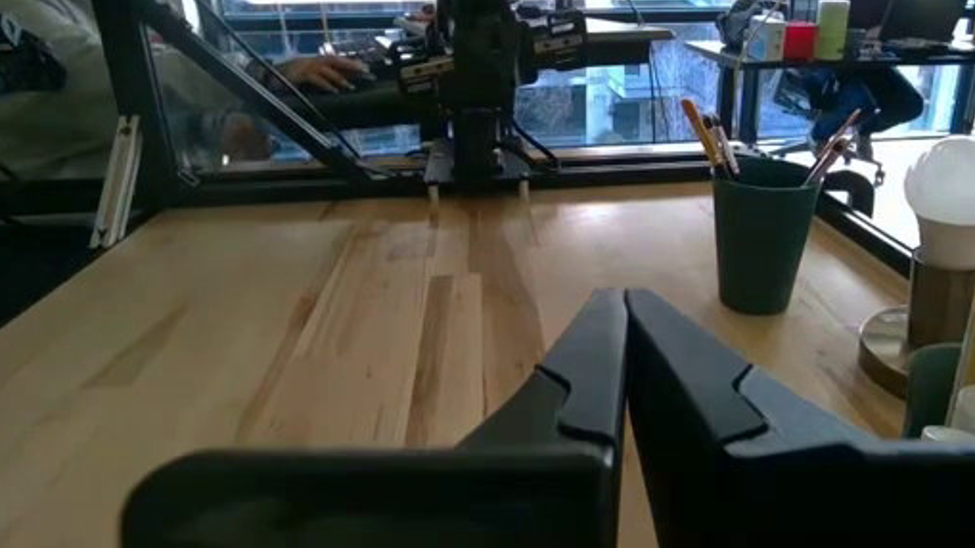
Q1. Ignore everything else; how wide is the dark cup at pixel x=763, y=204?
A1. It's about 2.5in across.

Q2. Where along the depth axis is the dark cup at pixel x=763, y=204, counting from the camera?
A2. 17.2in or so.

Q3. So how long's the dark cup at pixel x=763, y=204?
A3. About 4.7in.

